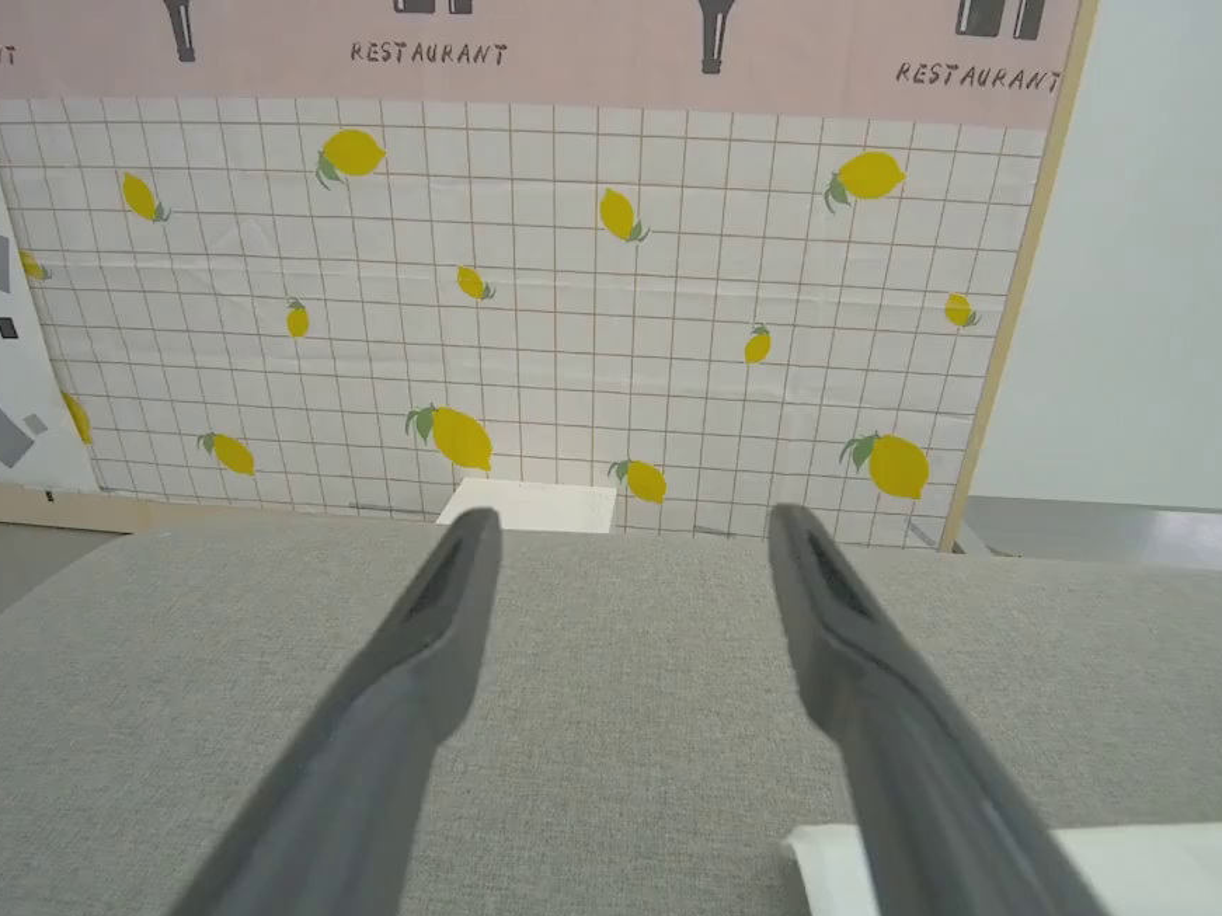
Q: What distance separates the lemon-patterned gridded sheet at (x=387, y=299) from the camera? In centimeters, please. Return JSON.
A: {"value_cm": 88.6}
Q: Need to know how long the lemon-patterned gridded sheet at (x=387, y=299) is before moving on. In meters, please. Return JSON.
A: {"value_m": 1.256}
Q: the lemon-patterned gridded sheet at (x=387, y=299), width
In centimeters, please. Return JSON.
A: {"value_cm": 47.2}
